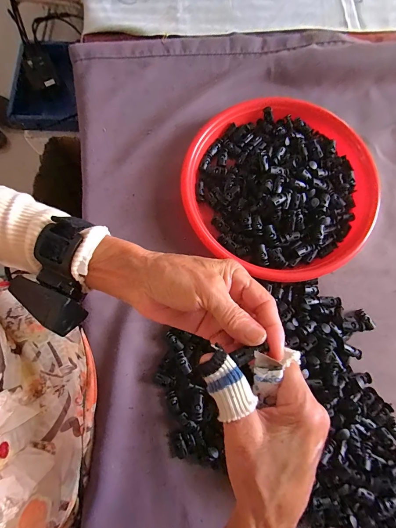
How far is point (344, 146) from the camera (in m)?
0.360
